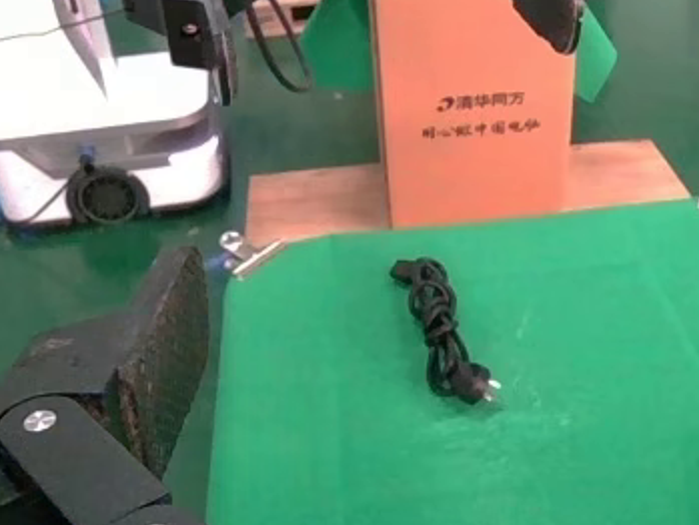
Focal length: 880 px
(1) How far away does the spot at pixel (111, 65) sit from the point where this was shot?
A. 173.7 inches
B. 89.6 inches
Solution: B.
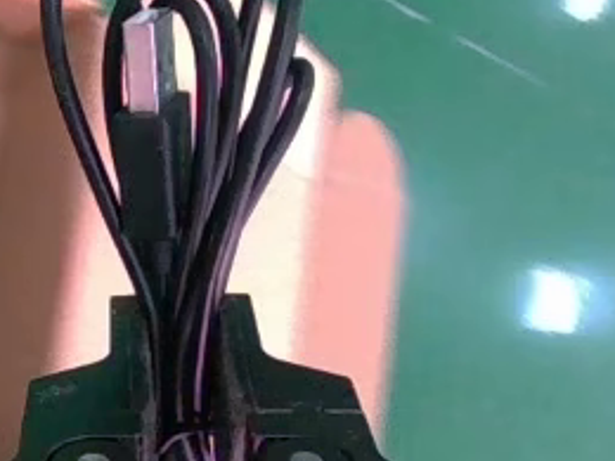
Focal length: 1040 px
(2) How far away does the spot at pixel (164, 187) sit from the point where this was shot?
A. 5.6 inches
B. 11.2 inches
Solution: A.
